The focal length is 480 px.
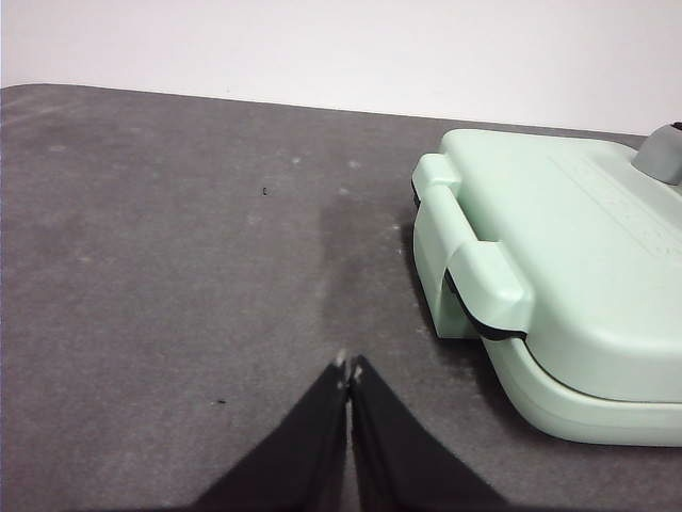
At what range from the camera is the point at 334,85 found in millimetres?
685

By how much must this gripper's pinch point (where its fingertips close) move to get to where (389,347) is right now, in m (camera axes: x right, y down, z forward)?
(0.024, 0.026, 0.175)

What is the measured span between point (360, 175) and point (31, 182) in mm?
303

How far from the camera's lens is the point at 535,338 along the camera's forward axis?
0.224 metres

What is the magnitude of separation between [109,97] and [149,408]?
531 millimetres

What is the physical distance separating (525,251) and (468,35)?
1.677ft

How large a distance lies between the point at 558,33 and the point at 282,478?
0.744 m

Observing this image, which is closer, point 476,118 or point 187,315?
point 187,315

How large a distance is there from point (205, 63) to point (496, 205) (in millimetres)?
516

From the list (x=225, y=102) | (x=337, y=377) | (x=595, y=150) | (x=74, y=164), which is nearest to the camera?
(x=337, y=377)

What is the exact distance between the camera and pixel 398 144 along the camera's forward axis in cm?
60.3

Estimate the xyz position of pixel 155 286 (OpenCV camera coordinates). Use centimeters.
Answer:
(-12.9, 2.0, 32.2)

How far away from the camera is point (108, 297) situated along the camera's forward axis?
30.9cm

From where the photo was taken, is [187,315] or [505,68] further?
[505,68]

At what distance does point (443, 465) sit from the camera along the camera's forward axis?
0.074 meters

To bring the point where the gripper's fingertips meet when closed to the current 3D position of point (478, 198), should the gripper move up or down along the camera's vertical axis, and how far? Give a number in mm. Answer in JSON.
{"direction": "up", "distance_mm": 66}

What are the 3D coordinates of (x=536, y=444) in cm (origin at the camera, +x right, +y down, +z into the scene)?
(9.7, 9.7, 25.1)

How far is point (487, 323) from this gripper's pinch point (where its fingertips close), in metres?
0.130

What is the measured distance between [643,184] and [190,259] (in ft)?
1.054

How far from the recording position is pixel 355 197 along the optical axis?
0.466 meters

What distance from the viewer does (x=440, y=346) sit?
0.304 meters

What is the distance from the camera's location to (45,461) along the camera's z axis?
0.215 meters

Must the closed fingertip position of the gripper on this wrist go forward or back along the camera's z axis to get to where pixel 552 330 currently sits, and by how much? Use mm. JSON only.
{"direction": "forward", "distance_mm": 90}

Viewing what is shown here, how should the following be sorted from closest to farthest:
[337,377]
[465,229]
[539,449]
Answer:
[337,377]
[539,449]
[465,229]

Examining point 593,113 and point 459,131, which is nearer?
point 459,131

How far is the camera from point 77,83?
659 mm

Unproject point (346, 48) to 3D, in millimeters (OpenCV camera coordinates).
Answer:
(-3, -282, 659)
